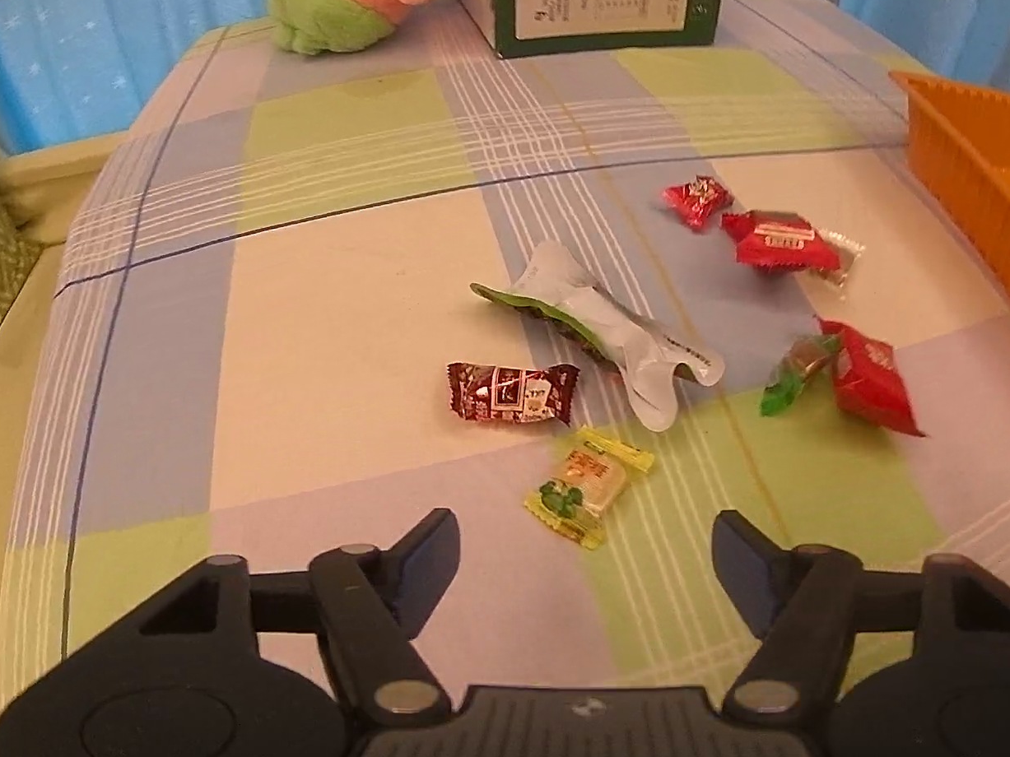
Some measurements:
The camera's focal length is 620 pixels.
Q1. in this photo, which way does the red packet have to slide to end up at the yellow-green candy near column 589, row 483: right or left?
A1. left

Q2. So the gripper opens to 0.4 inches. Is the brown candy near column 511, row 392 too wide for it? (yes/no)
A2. Yes.

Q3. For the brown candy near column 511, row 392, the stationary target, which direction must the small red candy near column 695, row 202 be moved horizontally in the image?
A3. left

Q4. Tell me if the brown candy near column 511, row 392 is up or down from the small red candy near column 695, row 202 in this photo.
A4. down

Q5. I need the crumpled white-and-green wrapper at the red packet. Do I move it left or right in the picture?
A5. right

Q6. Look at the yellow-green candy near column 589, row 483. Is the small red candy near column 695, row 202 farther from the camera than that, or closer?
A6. farther

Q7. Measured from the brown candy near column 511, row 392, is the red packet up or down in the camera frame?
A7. up

